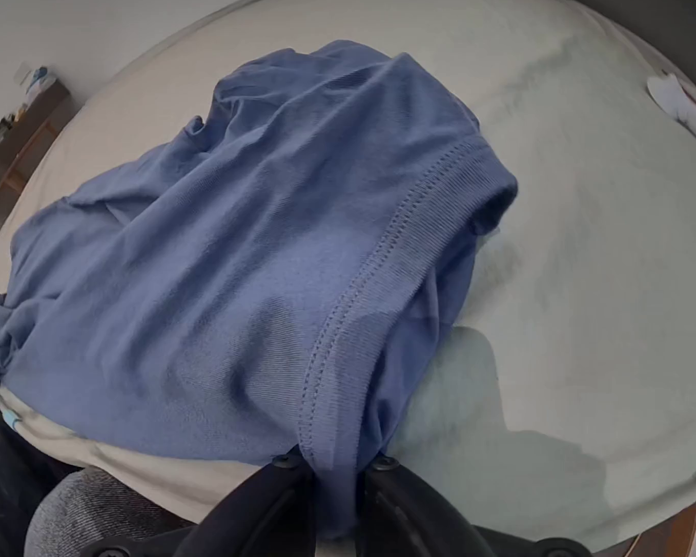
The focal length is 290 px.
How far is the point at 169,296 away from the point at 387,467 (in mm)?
129

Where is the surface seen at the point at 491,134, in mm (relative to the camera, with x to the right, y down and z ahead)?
(91, -95, 161)

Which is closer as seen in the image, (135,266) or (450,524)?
(450,524)

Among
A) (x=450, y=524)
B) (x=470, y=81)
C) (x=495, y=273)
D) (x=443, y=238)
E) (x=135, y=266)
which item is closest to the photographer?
(x=450, y=524)

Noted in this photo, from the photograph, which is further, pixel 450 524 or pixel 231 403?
pixel 231 403

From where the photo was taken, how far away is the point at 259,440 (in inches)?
4.43

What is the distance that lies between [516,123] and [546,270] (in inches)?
4.41

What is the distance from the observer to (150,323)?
13.0 centimetres

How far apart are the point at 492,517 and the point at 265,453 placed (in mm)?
109

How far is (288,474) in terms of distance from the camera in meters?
0.07

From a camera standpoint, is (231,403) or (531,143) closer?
(231,403)

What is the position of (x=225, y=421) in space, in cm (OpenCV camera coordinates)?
(-5.7, 6.5, 11.6)

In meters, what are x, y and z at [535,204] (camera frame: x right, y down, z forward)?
(0.099, -0.042, 0.134)

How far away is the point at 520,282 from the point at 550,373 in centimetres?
4.4

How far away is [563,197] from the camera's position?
0.435 feet

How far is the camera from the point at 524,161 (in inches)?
5.80

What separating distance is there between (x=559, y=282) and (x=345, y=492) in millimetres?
133

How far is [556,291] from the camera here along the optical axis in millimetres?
119

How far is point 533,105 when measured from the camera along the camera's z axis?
0.561ft

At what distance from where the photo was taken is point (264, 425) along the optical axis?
0.11 meters

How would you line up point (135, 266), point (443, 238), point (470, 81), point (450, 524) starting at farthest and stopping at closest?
point (470, 81) → point (135, 266) → point (443, 238) → point (450, 524)

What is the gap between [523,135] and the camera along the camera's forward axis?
0.515 ft
